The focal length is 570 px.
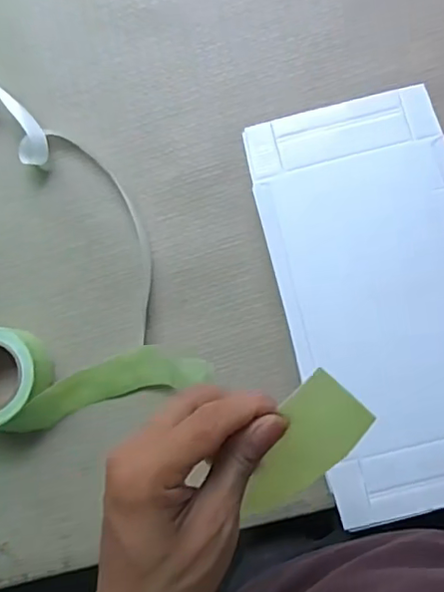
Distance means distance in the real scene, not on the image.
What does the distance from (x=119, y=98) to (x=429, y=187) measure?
403mm

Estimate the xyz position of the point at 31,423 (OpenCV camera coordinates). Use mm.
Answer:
(-208, 141, 659)

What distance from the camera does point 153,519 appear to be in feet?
0.83

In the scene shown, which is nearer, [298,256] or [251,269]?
[298,256]

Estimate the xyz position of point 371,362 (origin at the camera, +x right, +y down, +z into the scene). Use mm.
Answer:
(150, 66, 558)

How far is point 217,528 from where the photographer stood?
26.2cm

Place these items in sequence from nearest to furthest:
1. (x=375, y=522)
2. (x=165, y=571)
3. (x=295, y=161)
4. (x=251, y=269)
(x=165, y=571) → (x=375, y=522) → (x=295, y=161) → (x=251, y=269)

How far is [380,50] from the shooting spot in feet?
2.29

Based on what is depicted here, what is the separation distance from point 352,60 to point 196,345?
405mm

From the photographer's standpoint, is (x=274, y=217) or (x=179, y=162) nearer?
(x=274, y=217)

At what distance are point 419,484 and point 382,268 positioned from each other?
8.41 inches

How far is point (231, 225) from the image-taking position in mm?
705

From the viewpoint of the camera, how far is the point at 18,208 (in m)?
0.75

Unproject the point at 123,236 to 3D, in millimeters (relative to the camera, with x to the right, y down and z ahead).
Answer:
(-117, -72, 711)

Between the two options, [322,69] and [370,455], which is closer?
[370,455]

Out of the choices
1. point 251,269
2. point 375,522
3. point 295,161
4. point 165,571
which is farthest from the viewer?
point 251,269

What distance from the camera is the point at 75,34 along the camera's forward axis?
749 millimetres

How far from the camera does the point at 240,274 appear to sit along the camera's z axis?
69.6 centimetres

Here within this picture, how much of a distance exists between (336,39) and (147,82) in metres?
0.25

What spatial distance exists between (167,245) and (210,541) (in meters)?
0.48

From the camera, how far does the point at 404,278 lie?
22.18 inches

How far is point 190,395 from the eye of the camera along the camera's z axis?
0.29m
